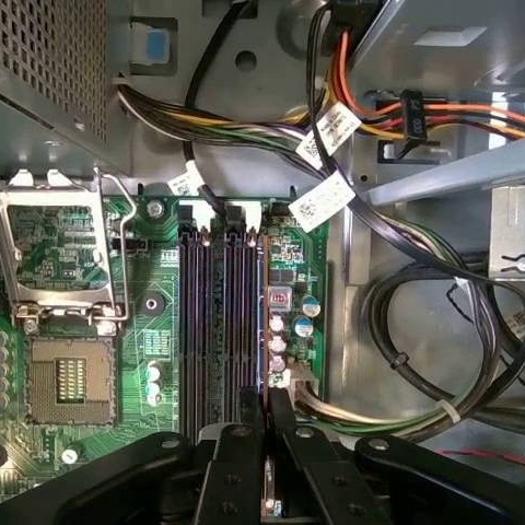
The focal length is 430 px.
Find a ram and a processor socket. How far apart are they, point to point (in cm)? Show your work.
Ram: at (263, 329), depth ≈ 19.3 cm
Processor socket: at (69, 378), depth ≈ 20.2 cm
Gap in the image plane ≈ 9.3 cm
Depth gap = 20.2 − 19.3 = 0.9 cm
Total distance = √(gap in the image plane² + depth gap²) = √(9.3² + 0.9²) = 9.3 cm
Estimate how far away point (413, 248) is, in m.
0.162
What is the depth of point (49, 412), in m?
0.202
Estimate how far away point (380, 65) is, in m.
0.161
